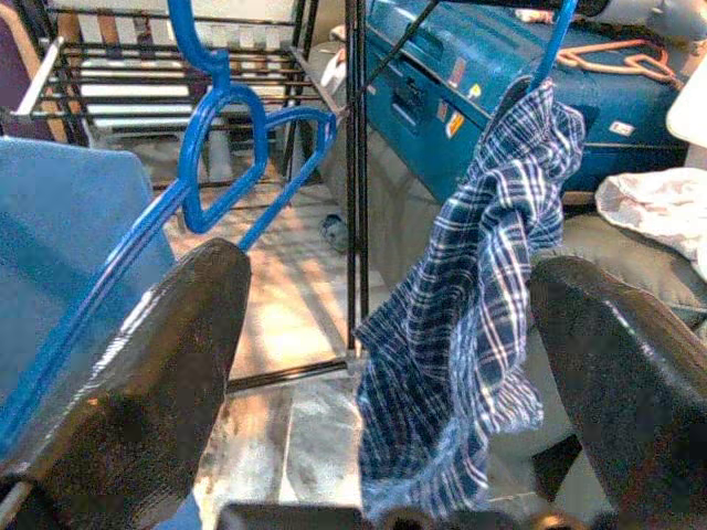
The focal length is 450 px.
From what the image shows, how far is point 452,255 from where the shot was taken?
1.021 feet

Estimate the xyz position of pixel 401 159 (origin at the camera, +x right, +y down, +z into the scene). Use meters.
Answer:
(0.092, -0.192, 0.863)

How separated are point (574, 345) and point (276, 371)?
3.163ft

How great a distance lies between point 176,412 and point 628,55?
0.82 meters

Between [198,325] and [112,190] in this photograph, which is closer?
[198,325]

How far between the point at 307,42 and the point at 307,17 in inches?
2.14

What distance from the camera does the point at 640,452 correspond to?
6.8cm

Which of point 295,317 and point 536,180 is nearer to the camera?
point 536,180

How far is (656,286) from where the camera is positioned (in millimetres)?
528

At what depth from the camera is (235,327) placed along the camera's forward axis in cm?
9.0

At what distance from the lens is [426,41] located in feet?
2.29

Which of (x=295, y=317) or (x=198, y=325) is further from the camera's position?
(x=295, y=317)

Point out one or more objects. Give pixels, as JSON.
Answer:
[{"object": "blue hanger", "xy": [211, 188]}]

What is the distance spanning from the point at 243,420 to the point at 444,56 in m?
0.77

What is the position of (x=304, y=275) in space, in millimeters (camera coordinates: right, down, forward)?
(-139, 45, 1263)

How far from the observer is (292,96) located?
92.6 cm

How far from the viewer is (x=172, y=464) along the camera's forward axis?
2.64 inches

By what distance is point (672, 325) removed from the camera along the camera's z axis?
0.232 feet
